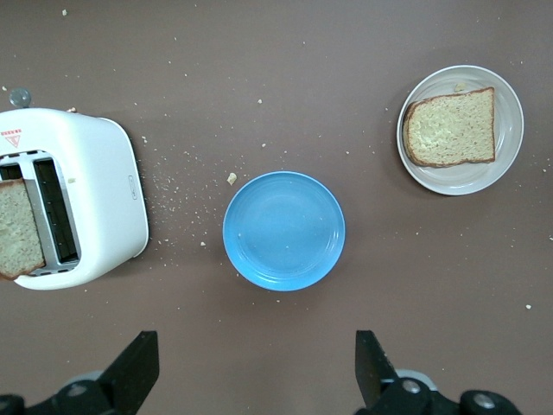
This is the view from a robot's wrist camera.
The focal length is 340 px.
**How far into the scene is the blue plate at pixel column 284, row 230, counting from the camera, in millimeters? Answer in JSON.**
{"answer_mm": 560}

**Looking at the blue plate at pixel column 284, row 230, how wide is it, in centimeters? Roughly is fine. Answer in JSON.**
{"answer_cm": 20}

